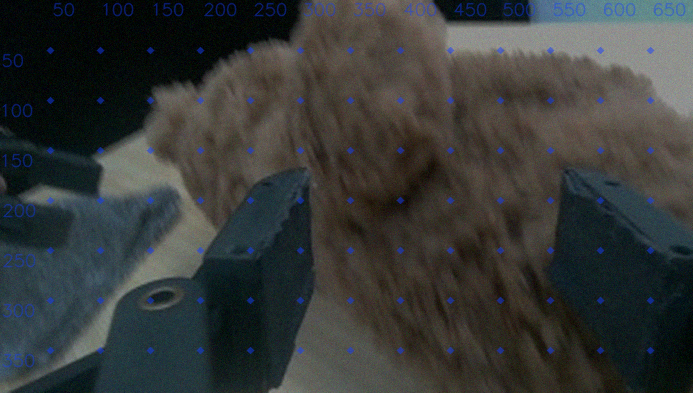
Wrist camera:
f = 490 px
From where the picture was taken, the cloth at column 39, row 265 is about thirty-five centimetres away.
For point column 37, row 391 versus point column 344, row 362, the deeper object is point column 344, row 362.
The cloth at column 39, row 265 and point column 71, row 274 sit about three centimetres from each other.
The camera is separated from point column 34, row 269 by thirty-four centimetres.
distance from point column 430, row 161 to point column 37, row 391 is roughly ten centimetres
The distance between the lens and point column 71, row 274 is thirty-three centimetres.
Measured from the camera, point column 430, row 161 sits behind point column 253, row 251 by six centimetres.
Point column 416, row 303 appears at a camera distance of fourteen centimetres.
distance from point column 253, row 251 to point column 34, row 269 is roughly thirty-three centimetres
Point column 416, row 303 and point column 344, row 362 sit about ten centimetres from each other.
